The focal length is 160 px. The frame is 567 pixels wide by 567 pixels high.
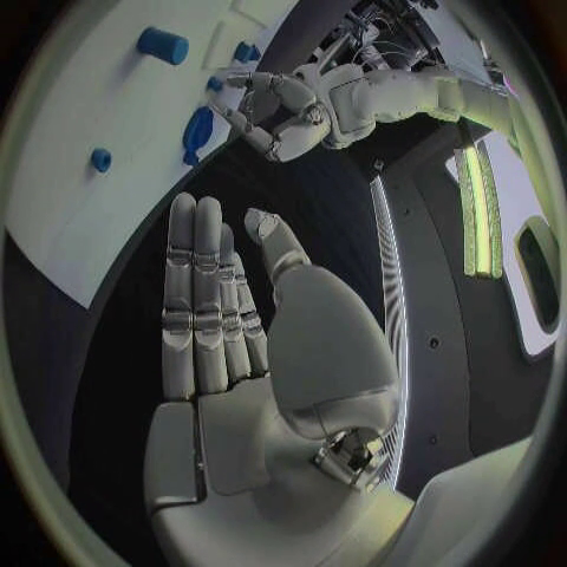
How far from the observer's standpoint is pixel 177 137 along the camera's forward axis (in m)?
0.151

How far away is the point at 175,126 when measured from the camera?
13.3 centimetres

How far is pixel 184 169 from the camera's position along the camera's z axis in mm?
221

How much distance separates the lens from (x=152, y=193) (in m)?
0.168
